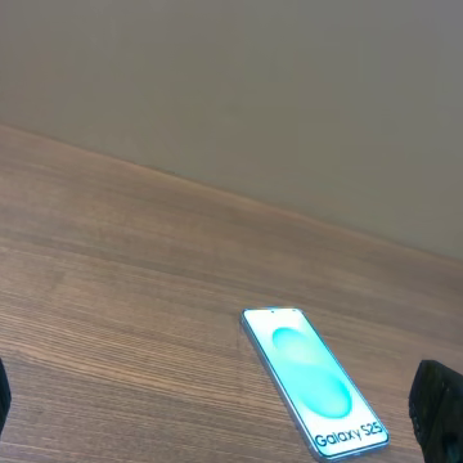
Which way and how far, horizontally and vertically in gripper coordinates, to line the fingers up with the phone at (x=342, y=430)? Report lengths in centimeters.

right: 9.5 centimeters, then down: 19.6 centimeters

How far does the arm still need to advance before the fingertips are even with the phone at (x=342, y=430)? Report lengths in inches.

5.6 inches

